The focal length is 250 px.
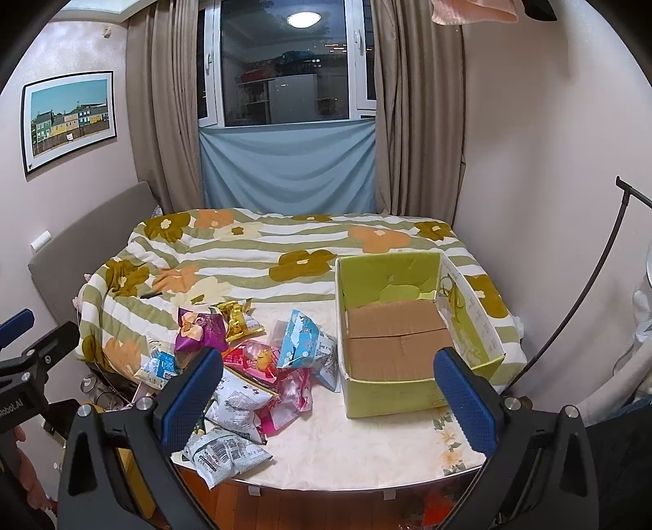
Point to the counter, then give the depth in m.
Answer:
(367, 449), 0.312 m

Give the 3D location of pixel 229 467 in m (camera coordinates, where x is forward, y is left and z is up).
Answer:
(0.241, 0.130, -0.249)

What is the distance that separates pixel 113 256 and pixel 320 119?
1.540m

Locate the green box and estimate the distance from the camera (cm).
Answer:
(408, 326), 50.6 cm

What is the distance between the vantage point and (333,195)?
1.702 meters

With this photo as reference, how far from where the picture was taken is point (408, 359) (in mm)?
437

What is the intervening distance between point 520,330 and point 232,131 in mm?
1992

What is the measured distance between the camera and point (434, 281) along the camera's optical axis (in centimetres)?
55.6

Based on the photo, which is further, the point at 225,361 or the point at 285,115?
the point at 285,115

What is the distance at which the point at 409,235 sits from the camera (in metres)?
1.199

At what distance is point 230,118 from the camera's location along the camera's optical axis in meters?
1.390

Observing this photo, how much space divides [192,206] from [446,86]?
1.870 metres

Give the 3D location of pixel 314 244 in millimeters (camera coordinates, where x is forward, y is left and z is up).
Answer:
(1161, 61, 157)

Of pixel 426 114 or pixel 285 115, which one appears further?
pixel 285 115

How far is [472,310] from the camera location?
39.9 centimetres

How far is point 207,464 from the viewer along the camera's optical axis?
0.225 meters

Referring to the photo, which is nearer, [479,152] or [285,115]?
[479,152]

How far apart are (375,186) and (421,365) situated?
137.3 centimetres

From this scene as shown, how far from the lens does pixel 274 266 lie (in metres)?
1.053
